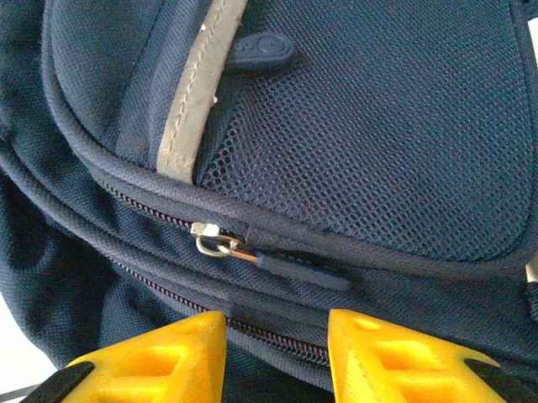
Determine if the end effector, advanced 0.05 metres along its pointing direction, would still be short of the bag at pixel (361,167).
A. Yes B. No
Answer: B
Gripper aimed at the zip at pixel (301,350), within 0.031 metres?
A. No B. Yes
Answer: B
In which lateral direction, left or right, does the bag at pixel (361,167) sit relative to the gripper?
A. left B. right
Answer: B
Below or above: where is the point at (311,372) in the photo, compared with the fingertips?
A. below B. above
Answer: A
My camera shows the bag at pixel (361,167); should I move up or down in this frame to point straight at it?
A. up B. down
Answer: A
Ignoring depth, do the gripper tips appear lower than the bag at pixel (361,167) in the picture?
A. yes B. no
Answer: A
